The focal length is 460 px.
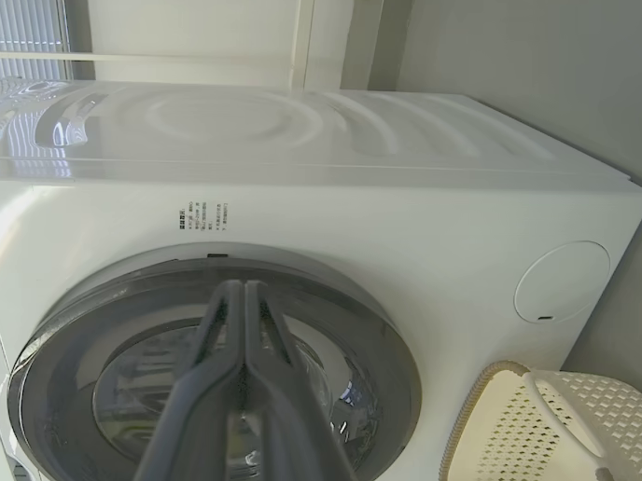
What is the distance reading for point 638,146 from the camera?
21.96 inches

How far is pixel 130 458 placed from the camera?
579mm

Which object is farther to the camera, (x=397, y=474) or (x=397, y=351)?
(x=397, y=474)

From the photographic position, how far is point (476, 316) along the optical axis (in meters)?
0.56

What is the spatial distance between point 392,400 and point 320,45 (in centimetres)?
92.6

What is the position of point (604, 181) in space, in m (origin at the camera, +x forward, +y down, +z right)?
(0.521, -0.061, 0.282)

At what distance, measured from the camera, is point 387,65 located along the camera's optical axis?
1165 millimetres

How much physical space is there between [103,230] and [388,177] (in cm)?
27.4

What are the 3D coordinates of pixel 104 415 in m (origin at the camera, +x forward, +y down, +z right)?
(0.535, 0.216, -0.263)

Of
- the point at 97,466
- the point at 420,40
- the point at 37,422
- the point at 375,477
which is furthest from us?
the point at 420,40

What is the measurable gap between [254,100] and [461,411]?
49.0 centimetres

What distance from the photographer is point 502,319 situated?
571 mm

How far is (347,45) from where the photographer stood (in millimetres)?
1200

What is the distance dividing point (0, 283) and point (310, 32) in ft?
3.12

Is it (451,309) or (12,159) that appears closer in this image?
(12,159)

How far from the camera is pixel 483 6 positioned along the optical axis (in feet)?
2.76

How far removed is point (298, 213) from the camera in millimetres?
435

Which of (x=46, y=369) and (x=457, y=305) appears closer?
(x=46, y=369)

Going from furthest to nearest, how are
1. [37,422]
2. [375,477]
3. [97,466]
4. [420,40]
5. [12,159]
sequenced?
[420,40]
[375,477]
[97,466]
[37,422]
[12,159]

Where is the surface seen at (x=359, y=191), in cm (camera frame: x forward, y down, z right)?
(43.6, -4.5, 3.4)

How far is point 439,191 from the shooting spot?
456 millimetres

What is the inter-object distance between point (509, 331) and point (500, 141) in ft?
0.72

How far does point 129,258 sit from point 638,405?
49.9cm
